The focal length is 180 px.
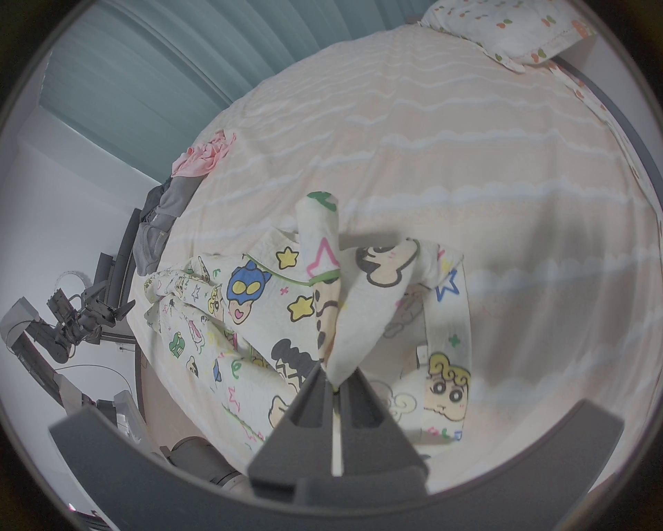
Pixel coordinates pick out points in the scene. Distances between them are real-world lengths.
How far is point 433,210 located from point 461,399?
0.469 ft

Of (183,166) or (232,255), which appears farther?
(183,166)

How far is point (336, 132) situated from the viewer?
213mm

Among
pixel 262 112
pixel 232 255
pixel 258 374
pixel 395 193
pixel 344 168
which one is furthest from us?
pixel 262 112

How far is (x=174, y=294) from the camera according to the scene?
0.846ft

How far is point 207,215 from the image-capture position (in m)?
0.317

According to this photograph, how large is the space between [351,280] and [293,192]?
0.173 meters

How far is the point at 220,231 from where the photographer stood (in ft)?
0.891

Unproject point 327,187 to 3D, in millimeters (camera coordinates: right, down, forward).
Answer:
(-4, -87, 189)

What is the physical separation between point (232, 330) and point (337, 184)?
0.201 meters

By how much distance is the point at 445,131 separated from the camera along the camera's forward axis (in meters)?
0.143

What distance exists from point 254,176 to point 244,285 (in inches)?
8.77

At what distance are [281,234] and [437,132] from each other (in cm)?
19.7

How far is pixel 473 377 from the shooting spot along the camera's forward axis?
88mm

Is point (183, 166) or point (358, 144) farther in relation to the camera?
point (183, 166)

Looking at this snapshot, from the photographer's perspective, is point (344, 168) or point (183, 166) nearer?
point (344, 168)

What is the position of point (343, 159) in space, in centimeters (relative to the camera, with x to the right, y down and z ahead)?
(1.4, -12.4, 19.0)

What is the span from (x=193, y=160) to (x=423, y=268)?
69.9 cm

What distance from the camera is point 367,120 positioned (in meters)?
0.194

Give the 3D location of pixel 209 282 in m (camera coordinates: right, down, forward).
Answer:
(-0.174, 0.024, 0.226)

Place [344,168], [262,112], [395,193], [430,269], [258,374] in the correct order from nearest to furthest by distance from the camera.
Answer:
[430,269] → [258,374] → [395,193] → [344,168] → [262,112]

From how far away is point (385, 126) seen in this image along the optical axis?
17.8cm

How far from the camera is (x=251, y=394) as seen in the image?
121 millimetres
